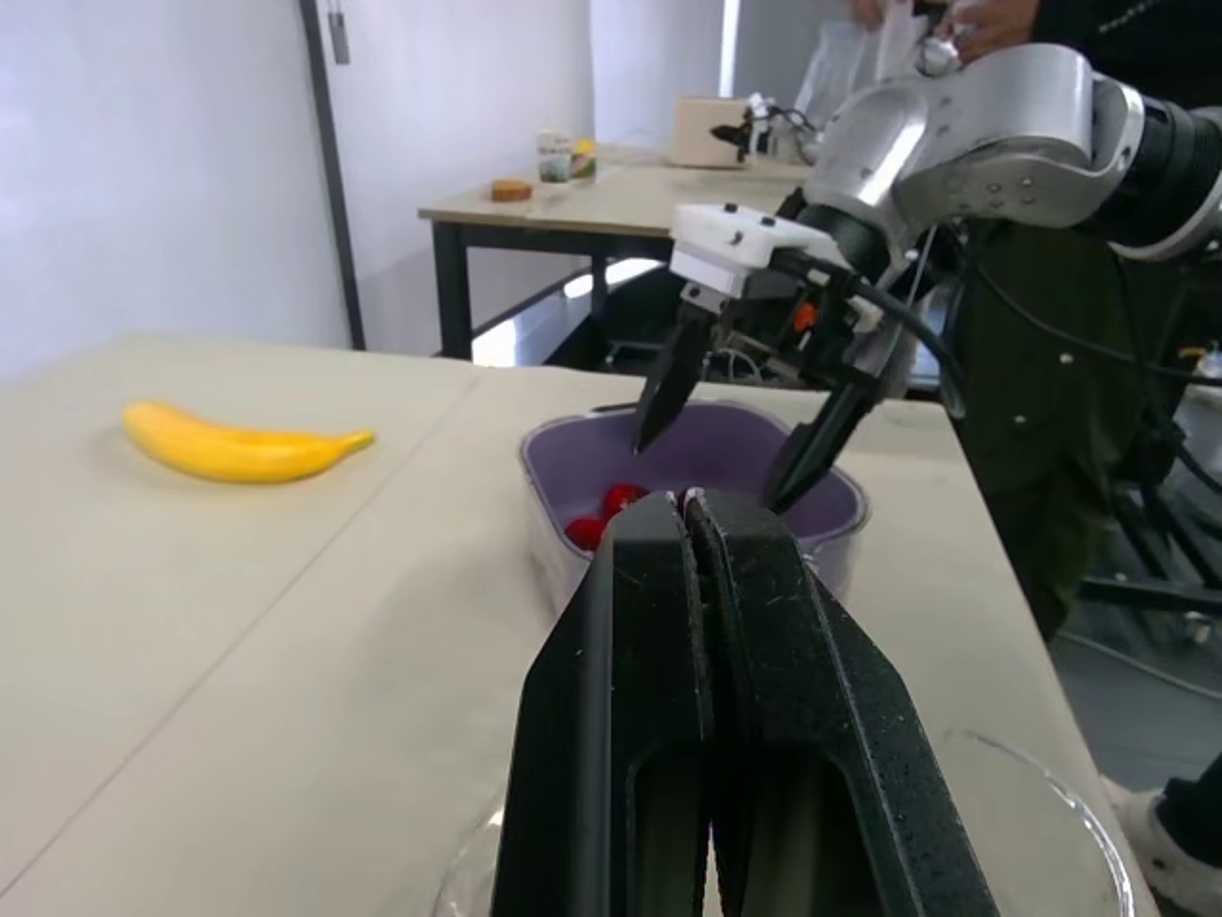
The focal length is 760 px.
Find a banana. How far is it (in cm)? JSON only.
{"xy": [197, 447], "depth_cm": 49.2}
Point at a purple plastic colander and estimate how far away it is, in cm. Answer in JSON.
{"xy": [596, 453], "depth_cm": 42.9}
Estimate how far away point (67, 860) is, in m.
0.266
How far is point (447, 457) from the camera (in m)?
0.530
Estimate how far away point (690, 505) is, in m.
0.085
